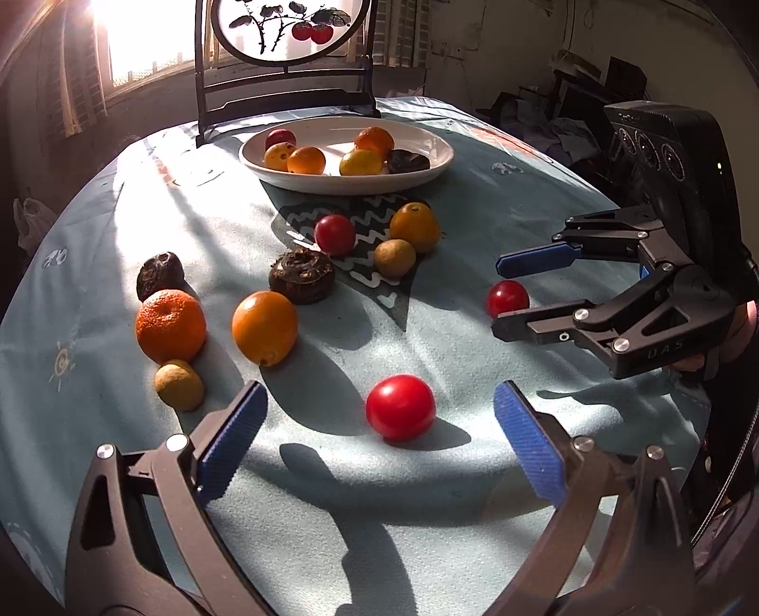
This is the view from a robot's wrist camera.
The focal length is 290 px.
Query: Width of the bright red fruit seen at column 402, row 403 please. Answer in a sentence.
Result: A grasp on the bright red fruit seen at column 402, row 403 requires a jaw opening of about 3.0 cm.
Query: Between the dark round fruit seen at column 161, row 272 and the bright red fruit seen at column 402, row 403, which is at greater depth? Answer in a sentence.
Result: Depth comparison of the dark round fruit seen at column 161, row 272 and the bright red fruit seen at column 402, row 403: the farther is the dark round fruit.
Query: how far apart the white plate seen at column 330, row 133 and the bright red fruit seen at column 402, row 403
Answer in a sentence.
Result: The actual distance between the white plate seen at column 330, row 133 and the bright red fruit seen at column 402, row 403 is close to 40.5 cm.
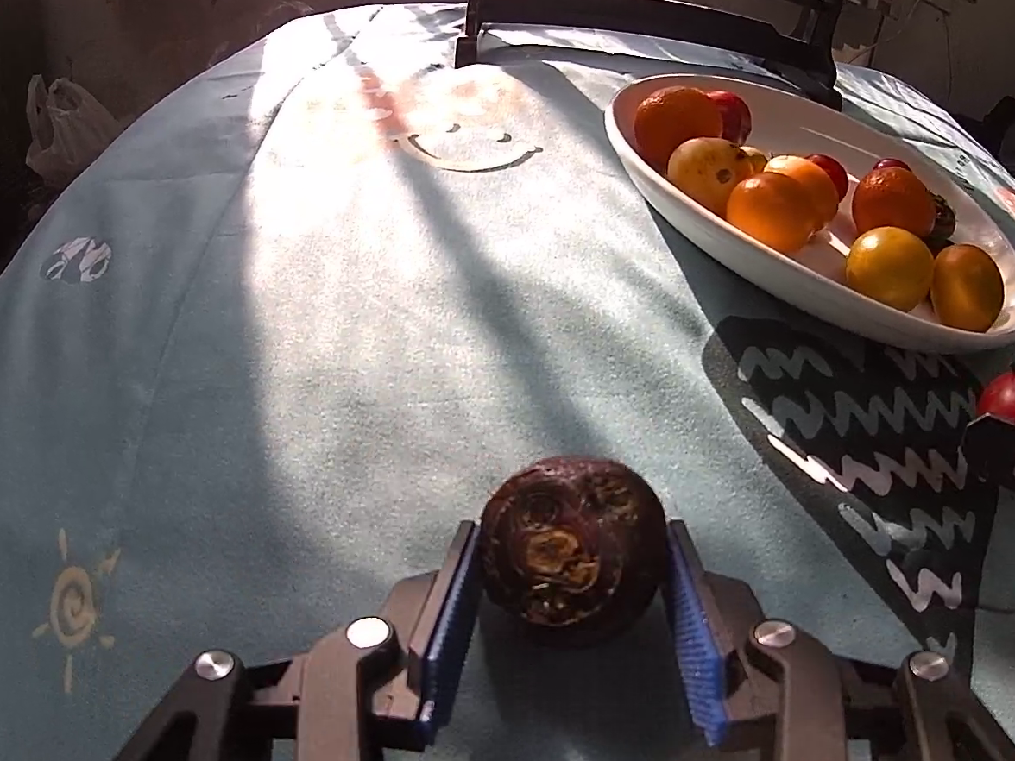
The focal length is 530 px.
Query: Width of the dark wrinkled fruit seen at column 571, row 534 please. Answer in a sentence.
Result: A grasp on the dark wrinkled fruit seen at column 571, row 534 requires a jaw opening of about 4.0 cm.
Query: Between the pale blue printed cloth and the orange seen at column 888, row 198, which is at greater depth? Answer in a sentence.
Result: Depth comparison of the pale blue printed cloth and the orange seen at column 888, row 198: the farther is the orange.
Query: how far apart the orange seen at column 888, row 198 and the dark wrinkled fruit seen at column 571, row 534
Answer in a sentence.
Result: The actual distance between the orange seen at column 888, row 198 and the dark wrinkled fruit seen at column 571, row 534 is close to 22.9 cm.
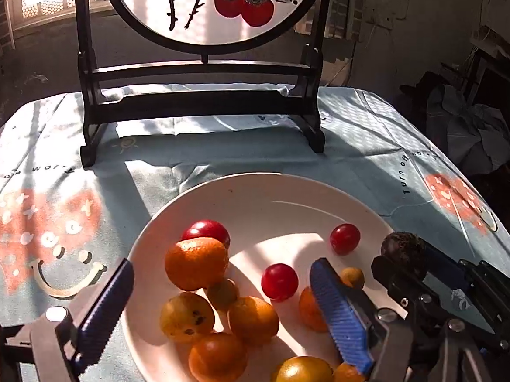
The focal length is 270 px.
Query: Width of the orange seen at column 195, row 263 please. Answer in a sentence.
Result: A grasp on the orange seen at column 195, row 263 requires a jaw opening of about 4.4 cm.
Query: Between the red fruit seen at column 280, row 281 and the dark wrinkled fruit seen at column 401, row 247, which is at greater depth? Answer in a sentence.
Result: Depth comparison of the red fruit seen at column 280, row 281 and the dark wrinkled fruit seen at column 401, row 247: the farther is the red fruit.
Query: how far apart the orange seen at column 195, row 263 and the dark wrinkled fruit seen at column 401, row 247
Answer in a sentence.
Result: The actual distance between the orange seen at column 195, row 263 and the dark wrinkled fruit seen at column 401, row 247 is close to 13.9 cm.
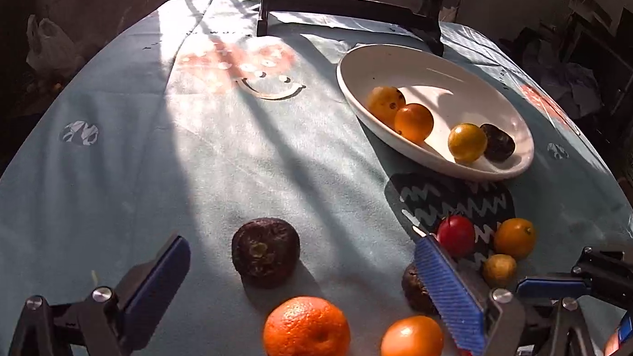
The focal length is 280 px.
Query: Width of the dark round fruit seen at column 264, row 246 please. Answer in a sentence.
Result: A grasp on the dark round fruit seen at column 264, row 246 requires a jaw opening of about 4.0 cm.
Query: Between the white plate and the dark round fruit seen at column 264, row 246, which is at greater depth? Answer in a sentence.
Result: Depth comparison of the white plate and the dark round fruit seen at column 264, row 246: the farther is the white plate.
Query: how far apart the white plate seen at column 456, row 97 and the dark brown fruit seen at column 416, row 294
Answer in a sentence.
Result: The actual distance between the white plate seen at column 456, row 97 and the dark brown fruit seen at column 416, row 294 is close to 30.2 cm.
